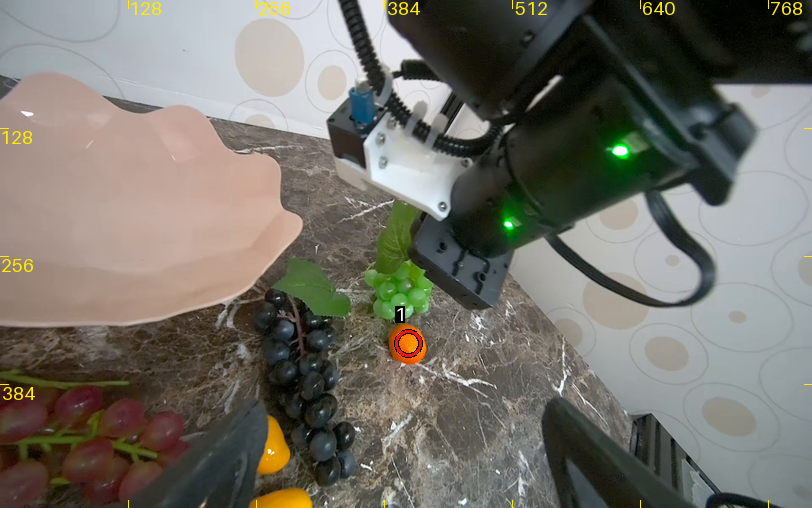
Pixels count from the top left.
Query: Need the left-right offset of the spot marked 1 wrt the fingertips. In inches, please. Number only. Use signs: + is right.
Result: 0.3
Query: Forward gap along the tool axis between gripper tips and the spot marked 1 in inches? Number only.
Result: 6.8
